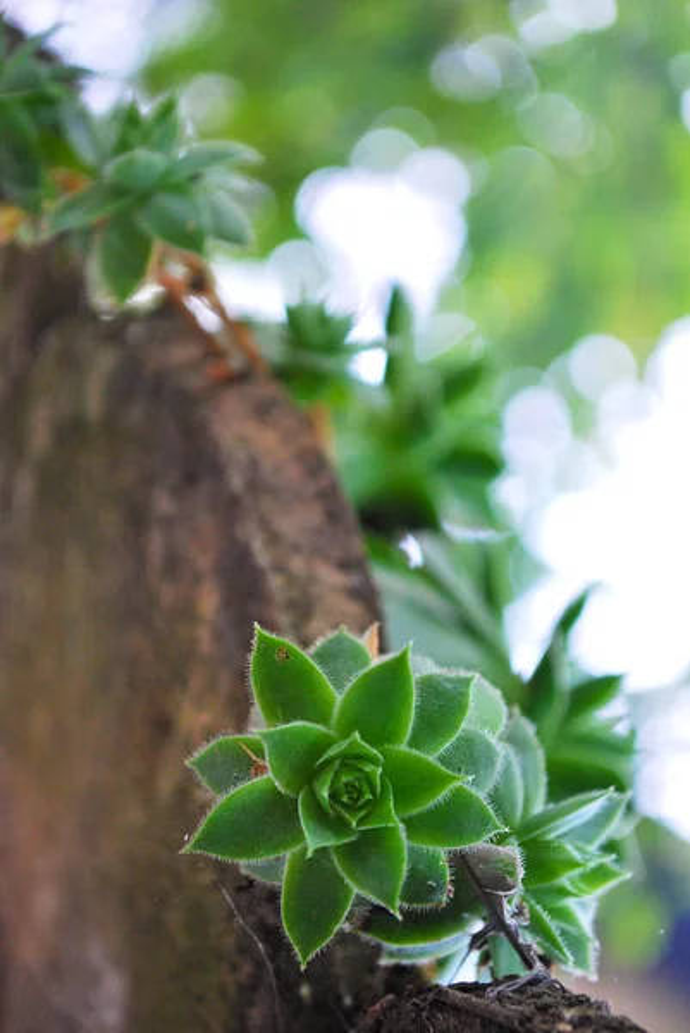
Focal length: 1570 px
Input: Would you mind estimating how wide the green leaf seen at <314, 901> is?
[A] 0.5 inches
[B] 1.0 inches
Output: [A]
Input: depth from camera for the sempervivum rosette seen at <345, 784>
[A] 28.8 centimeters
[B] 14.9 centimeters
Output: [A]
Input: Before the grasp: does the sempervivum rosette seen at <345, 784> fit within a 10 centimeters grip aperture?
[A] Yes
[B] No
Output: [A]
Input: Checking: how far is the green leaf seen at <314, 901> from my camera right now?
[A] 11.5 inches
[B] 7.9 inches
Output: [A]
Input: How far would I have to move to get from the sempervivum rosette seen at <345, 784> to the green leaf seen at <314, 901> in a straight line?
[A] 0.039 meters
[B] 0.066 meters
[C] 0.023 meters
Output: [C]
